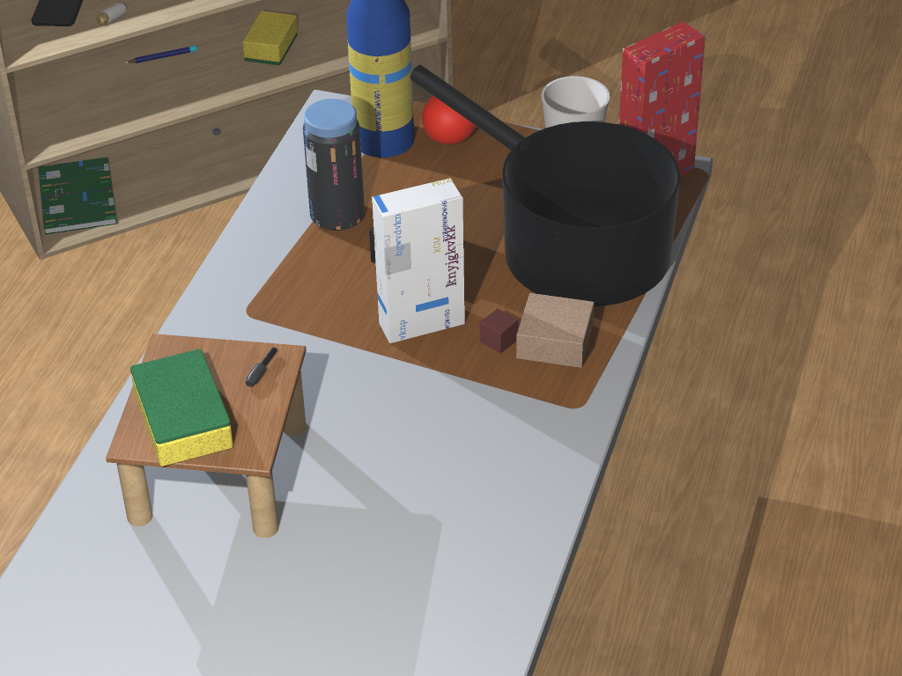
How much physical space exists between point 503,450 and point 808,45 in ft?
6.23

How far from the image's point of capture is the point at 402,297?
6.808 feet

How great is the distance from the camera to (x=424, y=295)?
2085mm

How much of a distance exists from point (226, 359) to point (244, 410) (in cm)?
7.9

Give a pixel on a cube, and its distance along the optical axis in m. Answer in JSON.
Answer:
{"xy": [499, 330], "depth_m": 2.082}

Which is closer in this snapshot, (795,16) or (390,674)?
(390,674)

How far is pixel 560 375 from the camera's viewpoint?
2.07m

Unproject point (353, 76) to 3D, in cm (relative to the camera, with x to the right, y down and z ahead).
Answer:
(-11.8, -31.7, 230.8)

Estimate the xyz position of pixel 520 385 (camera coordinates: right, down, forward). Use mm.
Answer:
(75, 52, 2060)

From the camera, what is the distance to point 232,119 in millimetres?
3484

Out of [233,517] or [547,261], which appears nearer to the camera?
[233,517]

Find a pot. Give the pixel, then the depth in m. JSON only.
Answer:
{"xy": [583, 194], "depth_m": 2.288}

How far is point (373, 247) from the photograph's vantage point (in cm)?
220.2

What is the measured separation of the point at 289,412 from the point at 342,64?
55.22 inches

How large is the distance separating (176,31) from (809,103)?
45.61 inches

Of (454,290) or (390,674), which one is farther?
(454,290)

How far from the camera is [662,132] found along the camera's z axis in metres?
2.26

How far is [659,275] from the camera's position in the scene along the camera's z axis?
2.18 metres

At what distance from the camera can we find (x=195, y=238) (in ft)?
10.64
